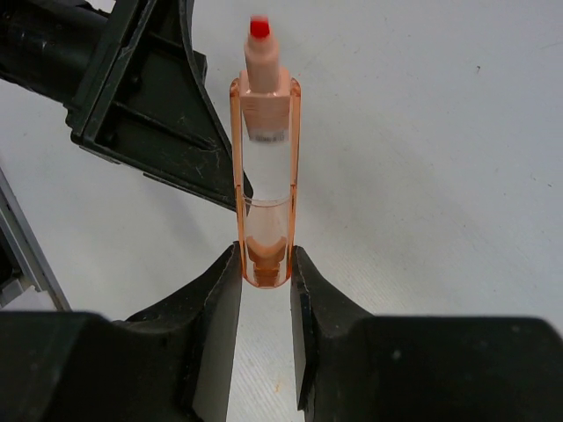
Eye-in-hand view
Q: Tell me the distance between the camera and the point at [12, 128]. [millimeters]
A: 446
Q: How far back from the lens is the point at [83, 276]? [millimeters]
A: 384
Q: Report the depth value at the point at [194, 69]. [millimeters]
A: 168
Q: I'd like the distance from the camera to the point at [343, 263]. [millimeters]
A: 354
Q: What's the 3D distance the point at [193, 108] to the point at [83, 276]? [millimeters]
A: 302
Q: What depth would a depth sensor at the camera report for the point at [345, 91]? [millimeters]
A: 402
